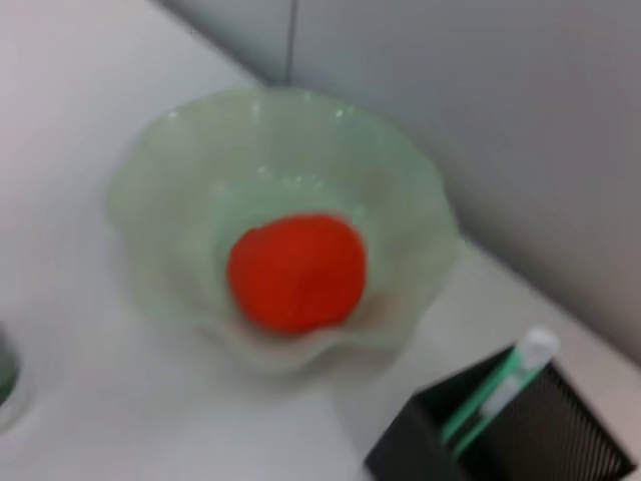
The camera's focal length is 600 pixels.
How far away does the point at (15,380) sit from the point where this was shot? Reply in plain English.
Relative to the camera, the point at (15,380) sits at a depth of 30.9 cm.
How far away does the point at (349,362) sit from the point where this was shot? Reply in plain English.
Relative to the camera, the point at (349,362) sits at a depth of 38.2 cm.
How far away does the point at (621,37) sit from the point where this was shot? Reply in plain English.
Relative to the camera, the point at (621,37) sits at a depth of 31.9 cm.
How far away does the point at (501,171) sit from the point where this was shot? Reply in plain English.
Relative to the camera, the point at (501,171) sits at a depth of 42.6 cm.
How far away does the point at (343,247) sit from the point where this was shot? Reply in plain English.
Relative to the camera, the point at (343,247) sits at a depth of 36.0 cm.
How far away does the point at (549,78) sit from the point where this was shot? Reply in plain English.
Relative to the camera, the point at (549,78) sits at a depth of 36.1 cm.
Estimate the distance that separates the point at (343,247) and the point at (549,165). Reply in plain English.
The direct distance between the point at (343,247) and the point at (549,165) works out to 14.9 cm.
